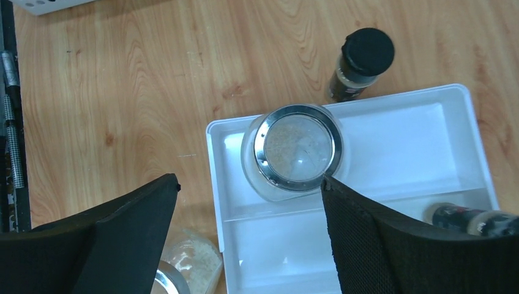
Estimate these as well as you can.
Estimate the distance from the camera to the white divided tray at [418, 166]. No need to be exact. 29 centimeters
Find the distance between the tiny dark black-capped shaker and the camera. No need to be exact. 21 centimeters
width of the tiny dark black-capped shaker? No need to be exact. 4 centimeters
